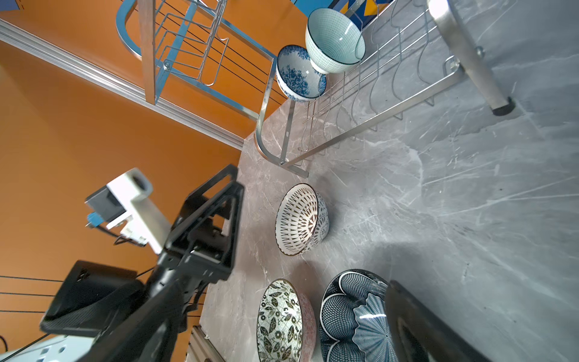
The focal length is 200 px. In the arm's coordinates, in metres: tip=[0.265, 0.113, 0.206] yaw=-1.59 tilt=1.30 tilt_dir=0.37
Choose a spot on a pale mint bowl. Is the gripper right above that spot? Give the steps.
Pale mint bowl: pixel (334, 39)
Where the gripper would land: (457, 317)
Gap right in the picture ≈ 0.008 m, ignoring height (the point only appears left of the landing spot because of the viewpoint)
Gap up in the picture ≈ 0.411 m
Picture right, in the arm's axes = (cos(yaw), sin(yaw)) = (cos(-1.59), sin(-1.59)) = (-0.019, -1.000)
Picture up, in the arm's axes = (-sin(yaw), cos(yaw)) = (1.000, -0.019)
Move = gap right × picture right + gap up × picture up = 0.008 × (-0.019, -1.000) + 0.411 × (1.000, -0.019) = (0.411, -0.016) m
New position = tip + move = (0.265, 0.113) + (0.411, -0.016) = (0.676, 0.097) m
Length of the move = √(0.411² + (-0.016)²) = 0.411 m
Lined up (within 0.02 m)? 0.411 ≥ 0.02, so no
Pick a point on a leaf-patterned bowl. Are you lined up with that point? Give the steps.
Leaf-patterned bowl: pixel (286, 318)
Where the gripper would land: (457, 317)
Gap right in the picture ≈ -0.245 m
Gap up in the picture ≈ 0.010 m
Picture right, in the arm's axes = (cos(yaw), sin(yaw)) = (cos(-1.59), sin(-1.59)) = (-0.019, -1.000)
Picture up, in the arm's axes = (-sin(yaw), cos(yaw)) = (1.000, -0.019)
Move = gap right × picture right + gap up × picture up = -0.245 × (-0.019, -1.000) + 0.010 × (1.000, -0.019) = (0.015, 0.245) m
New position = tip + move = (0.265, 0.113) + (0.015, 0.245) = (0.280, 0.358) m
Length of the move = √(0.015² + 0.245²) = 0.245 m
Lined up (within 0.02 m)? 0.245 ≥ 0.02, so no
